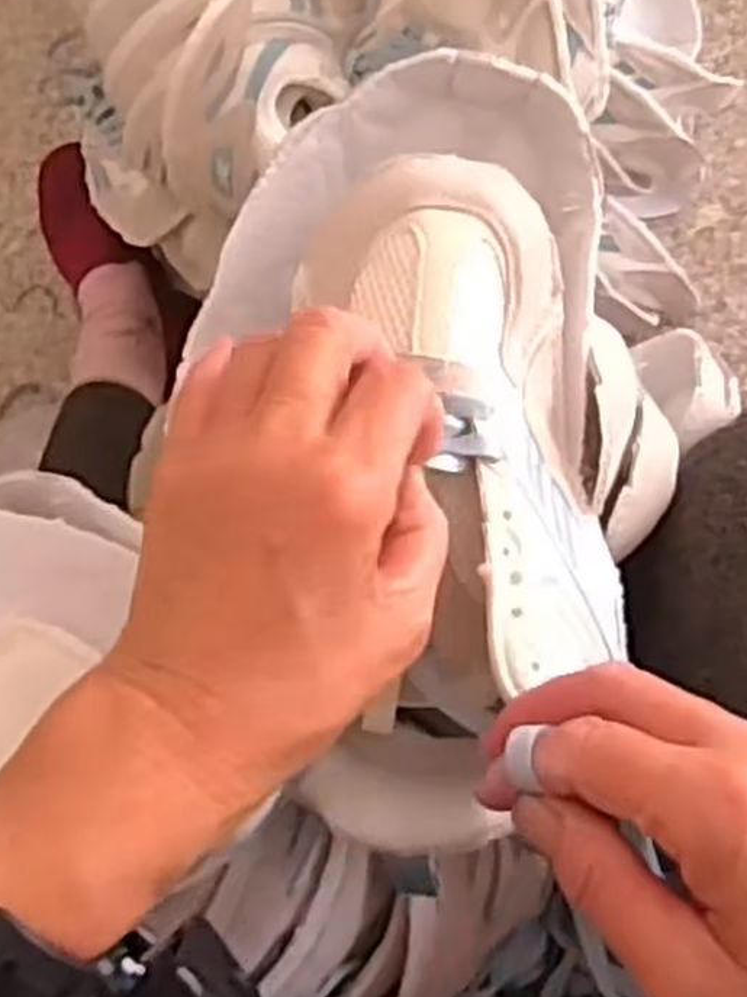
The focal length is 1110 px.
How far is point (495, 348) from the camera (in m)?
0.357
